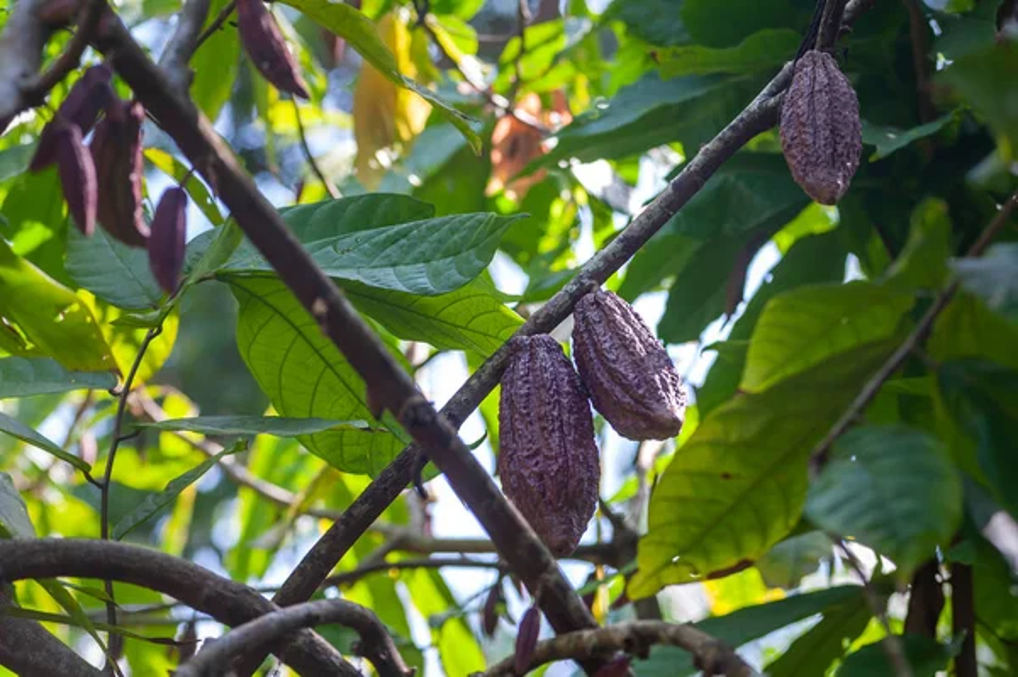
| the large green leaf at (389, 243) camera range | 1.50 m |
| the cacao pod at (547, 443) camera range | 1.36 m |
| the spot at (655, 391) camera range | 1.39 m |
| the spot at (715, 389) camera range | 1.96 m |
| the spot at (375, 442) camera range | 1.56 m |
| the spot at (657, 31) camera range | 1.96 m |
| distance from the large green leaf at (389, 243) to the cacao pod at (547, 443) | 0.24 m |
